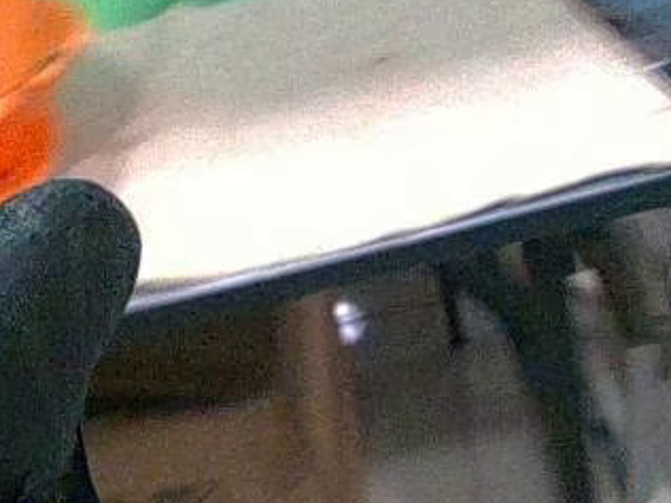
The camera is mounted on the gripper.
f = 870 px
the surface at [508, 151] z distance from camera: 39.5 centimetres.
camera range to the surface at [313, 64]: 51.4 centimetres.
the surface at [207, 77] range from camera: 53.1 centimetres.
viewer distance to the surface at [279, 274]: 35.7 centimetres.
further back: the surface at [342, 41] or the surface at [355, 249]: The surface at [342, 41].
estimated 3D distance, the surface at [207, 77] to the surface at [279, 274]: 21.7 centimetres.
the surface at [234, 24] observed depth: 58.9 centimetres.
